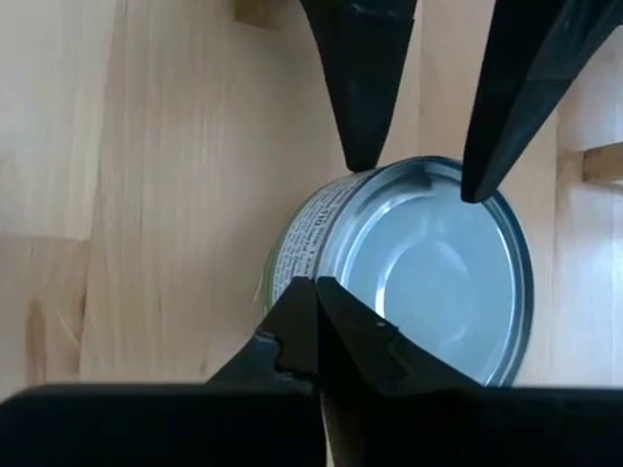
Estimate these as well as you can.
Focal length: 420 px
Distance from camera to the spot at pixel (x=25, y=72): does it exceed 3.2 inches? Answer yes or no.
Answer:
yes
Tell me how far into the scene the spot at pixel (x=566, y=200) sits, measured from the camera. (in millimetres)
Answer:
254 millimetres
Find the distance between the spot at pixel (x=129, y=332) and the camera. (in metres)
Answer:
0.153 metres
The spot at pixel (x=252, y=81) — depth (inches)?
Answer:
7.0 inches
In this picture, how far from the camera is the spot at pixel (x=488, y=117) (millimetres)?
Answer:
119 millimetres
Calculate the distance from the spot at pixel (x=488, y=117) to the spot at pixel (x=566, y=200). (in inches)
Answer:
6.6 inches
